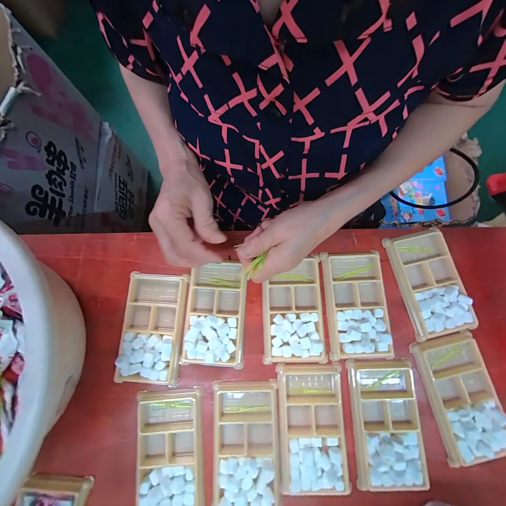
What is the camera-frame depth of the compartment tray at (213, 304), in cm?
28.1
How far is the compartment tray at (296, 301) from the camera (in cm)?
27.9
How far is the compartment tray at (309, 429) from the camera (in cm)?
25.2
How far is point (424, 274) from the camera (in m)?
0.277
